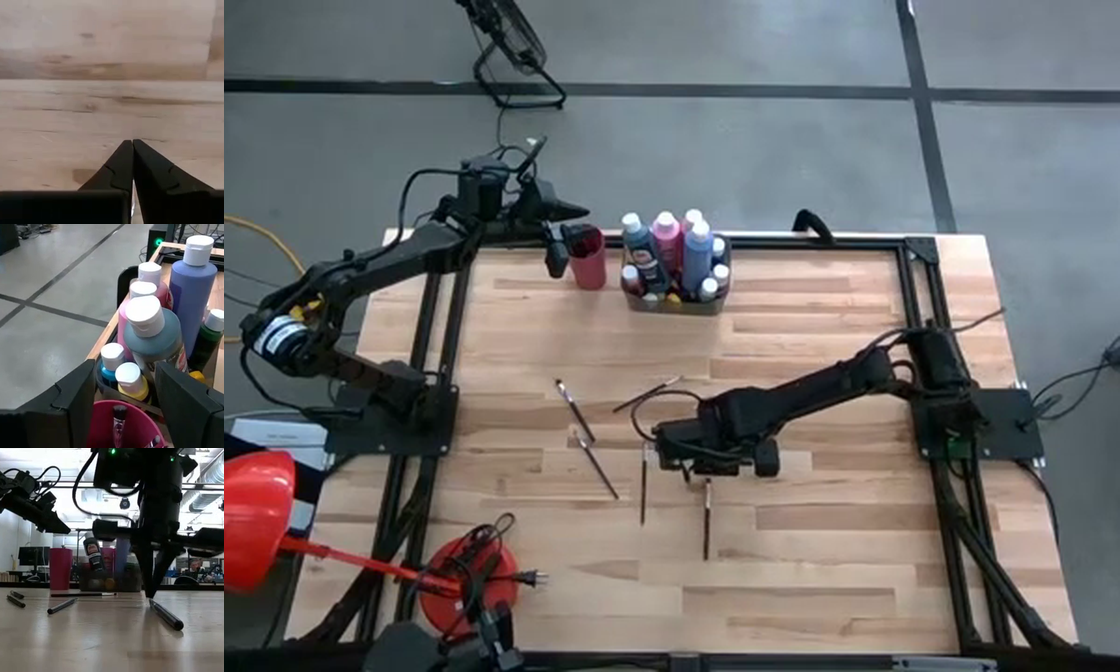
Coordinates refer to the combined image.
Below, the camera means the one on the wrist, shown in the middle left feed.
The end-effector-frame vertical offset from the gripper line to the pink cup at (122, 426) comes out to 2.7 inches down.
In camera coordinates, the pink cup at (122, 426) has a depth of 6.5 inches.
